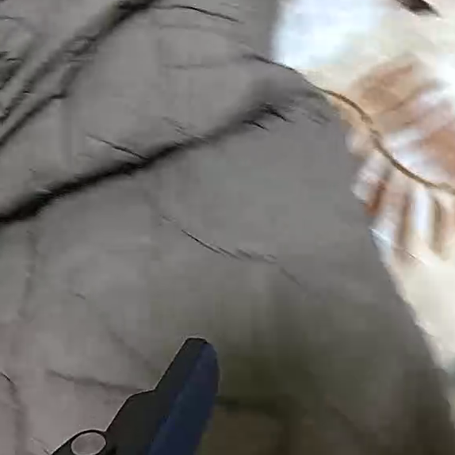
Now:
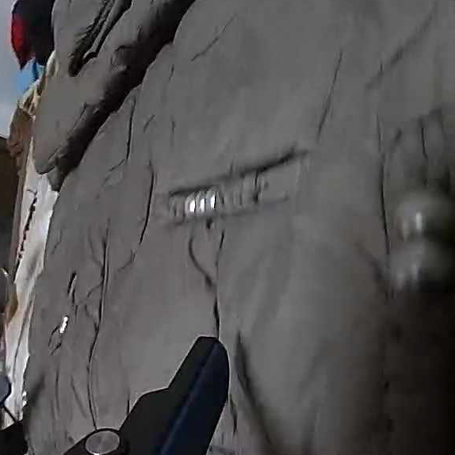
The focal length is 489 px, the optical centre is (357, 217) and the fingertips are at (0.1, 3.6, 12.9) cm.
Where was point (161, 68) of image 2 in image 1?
[15, 256]
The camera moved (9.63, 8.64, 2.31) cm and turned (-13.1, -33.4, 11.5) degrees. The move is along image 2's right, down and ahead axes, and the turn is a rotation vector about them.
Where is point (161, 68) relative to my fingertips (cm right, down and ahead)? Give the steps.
In image 1: (15, 256)
Lens distortion: too large to triangulate
Depth ≈ 29.7 cm
Right of the camera ≈ -13.1 cm
Down from the camera ≈ -10.0 cm
From the fingertips = (right, down, depth) - fingertips = (-13.1, -10.0, 29.7) - (0.1, 3.6, 12.9) = (-13.2, -13.6, 16.8) cm
Between the fingers? no
